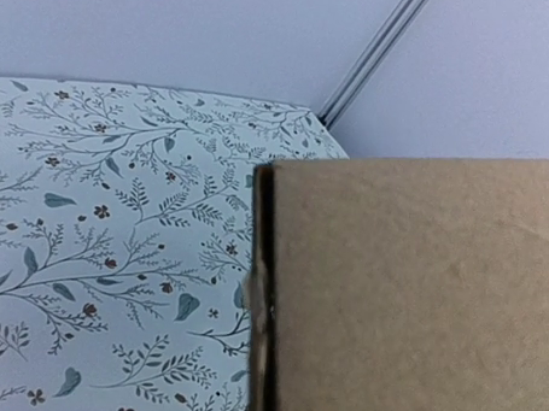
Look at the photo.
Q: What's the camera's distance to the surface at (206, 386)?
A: about 0.317 metres
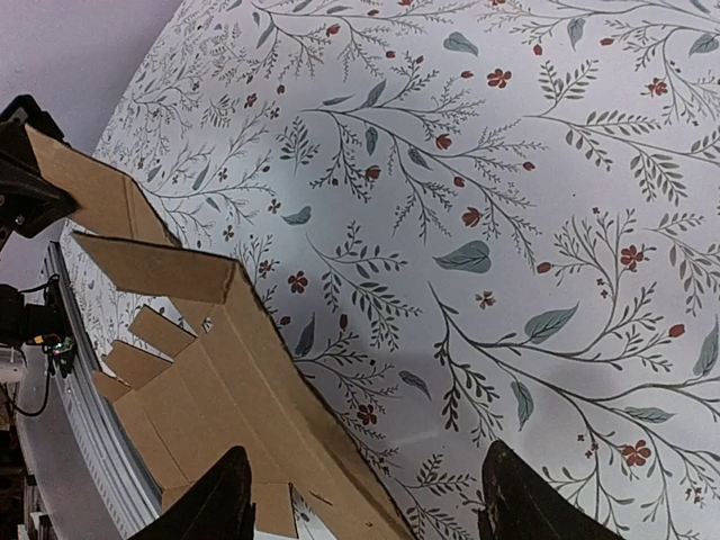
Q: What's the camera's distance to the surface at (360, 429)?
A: about 0.232 metres
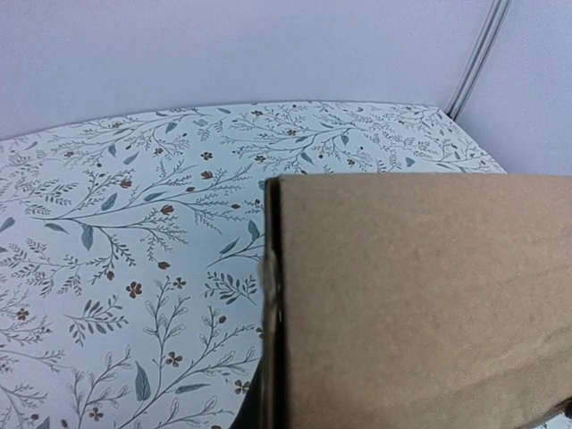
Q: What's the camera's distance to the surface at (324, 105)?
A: about 0.566 metres
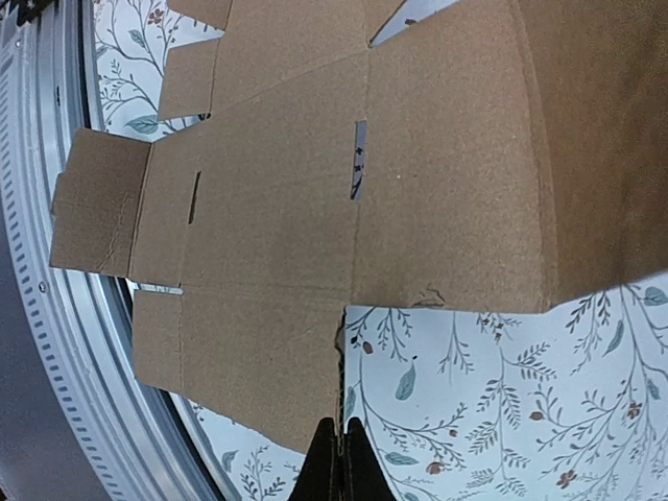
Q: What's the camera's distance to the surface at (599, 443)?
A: about 0.194 metres
